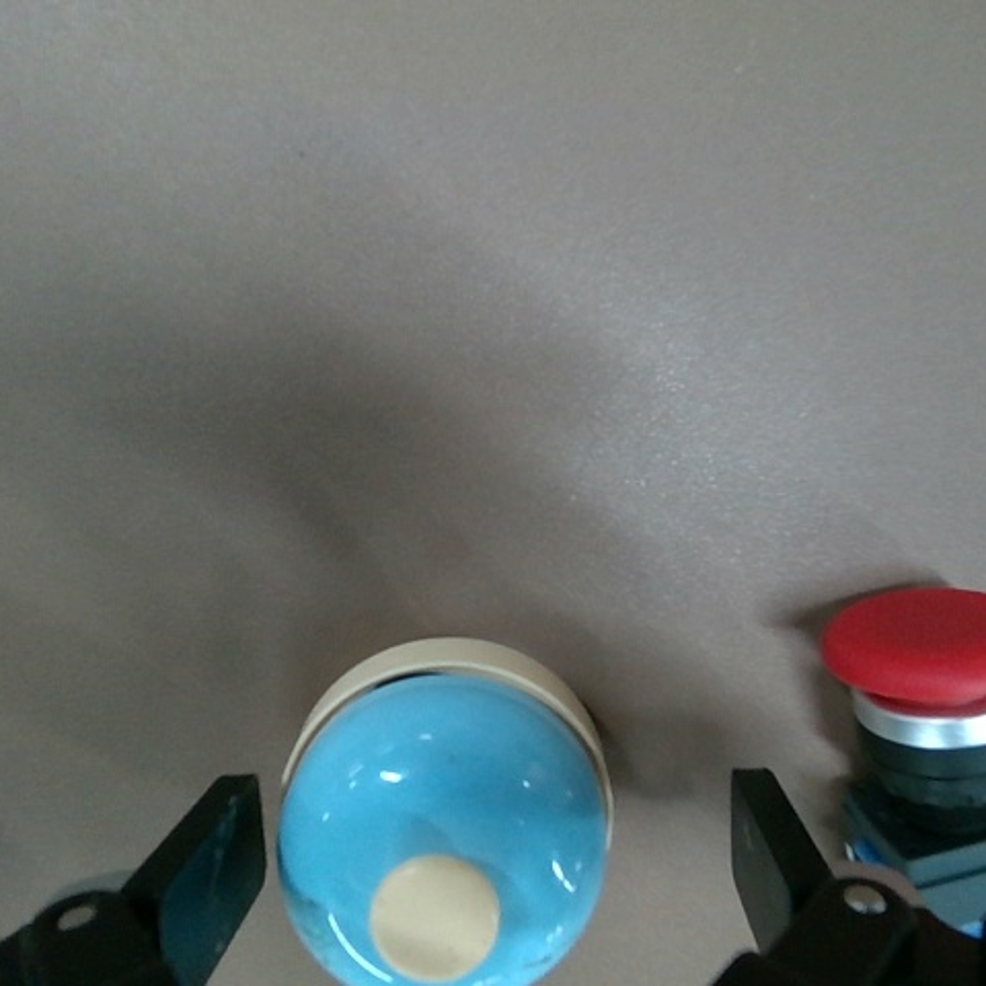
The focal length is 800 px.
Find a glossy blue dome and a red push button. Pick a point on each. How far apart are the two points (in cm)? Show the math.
Glossy blue dome: at (442, 765), depth ≈ 12.8 cm
Red push button: at (947, 648), depth ≈ 13.4 cm
Gap across the image ≈ 8.7 cm
Depth gap = 13.4 − 12.8 = 0.6 cm
Distance = √(gap across the image² + depth gap²) = √(8.7² + 0.6²) = 8.7 cm
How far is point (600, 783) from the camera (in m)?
0.15
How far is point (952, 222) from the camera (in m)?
0.15
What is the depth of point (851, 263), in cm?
15.1
